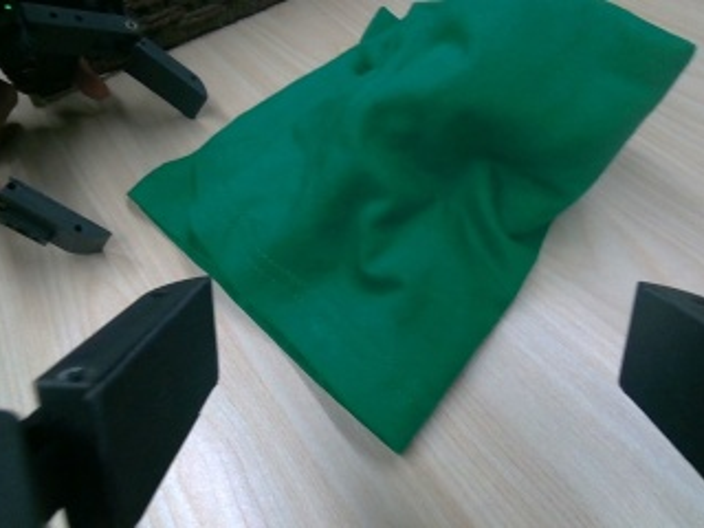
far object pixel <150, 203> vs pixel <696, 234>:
Pixel <150, 203>.
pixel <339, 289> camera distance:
17 centimetres.
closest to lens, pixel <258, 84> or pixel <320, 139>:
Pixel <320, 139>.
